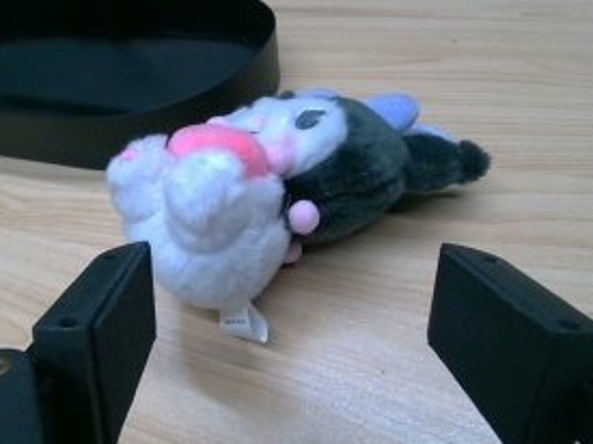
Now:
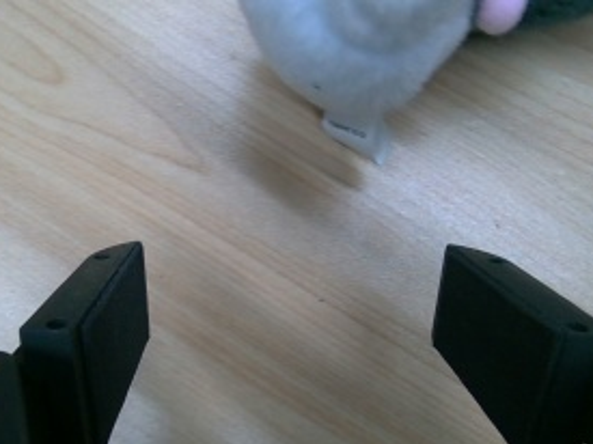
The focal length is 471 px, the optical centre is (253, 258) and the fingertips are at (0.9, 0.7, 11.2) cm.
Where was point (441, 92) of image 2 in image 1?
[310, 287]
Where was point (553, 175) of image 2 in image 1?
[416, 324]
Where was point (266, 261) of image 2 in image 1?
out of view
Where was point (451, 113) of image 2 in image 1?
[323, 299]
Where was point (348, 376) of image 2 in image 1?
out of view
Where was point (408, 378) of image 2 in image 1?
out of view
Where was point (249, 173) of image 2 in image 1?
[168, 377]
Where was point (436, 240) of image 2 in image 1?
[333, 396]
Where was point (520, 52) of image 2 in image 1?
[362, 250]
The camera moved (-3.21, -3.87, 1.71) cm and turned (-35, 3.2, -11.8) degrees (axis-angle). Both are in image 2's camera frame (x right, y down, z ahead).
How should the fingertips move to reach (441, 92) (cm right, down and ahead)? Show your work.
Match in image 1: (310, 287)
Lens distortion: small
Without the rotation = (310, 287) rotated by (35, -3.2, 11.8) degrees = (315, -16)
Shift in x = 315 - 441 = -126 px
Pixels from centre = 315 - 253 = 62 px
Depth = (focal length * move right - pixels from centre * move ahead) / shift = (471 * (-3.21) - 62 * 1.71) / (-126) = (-1511.91 - 106.02) / (-126) = -1617.93 / (-126) = 12.8 cm
Right of the camera = (x - centre x) * depth / focal length = (441 - 253) * 12.8 / 471 = 5.1 cm
Down from the camera = (y - centre y) * depth / focal length = (92 - 258) * 12.8 / 471 = -4.5 cm
Offset = (right, down, depth) - fingertips = (5.1, -4.5, 12.8) - (0.9, 0.7, 11.2) = (4.2, -5.2, 1.6) cm
Would the fingertips close on that exact spot? no
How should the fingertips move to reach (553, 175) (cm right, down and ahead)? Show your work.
Match in image 1: (416, 324)
Lens distortion: small
Without the rotation = (416, 324) rotated by (35, -3.2, 11.8) degrees = (413, 56)
Shift in x = 413 - 553 = -140 px
Pixels from centre = 413 - 253 = 160 px
Depth = (focal length * move right - pixels from centre * move ahead) / shift = (471 * (-3.21) - 160 * 1.71) / (-140) = (-1511.91 - 273.6) / (-140) = -1785.51 / (-140) = 12.8 cm
Right of the camera = (x - centre x) * depth / focal length = (553 - 253) * 12.8 / 471 = 8.2 cm
Down from the camera = (y - centre y) * depth / focal length = (175 - 258) * 12.8 / 471 = -2.3 cm
Offset = (right, down, depth) - fingertips = (8.2, -2.3, 12.8) - (0.9, 0.7, 11.2) = (7.3, -3.0, 1.6) cm
Would the fingertips close on that exact spot? no
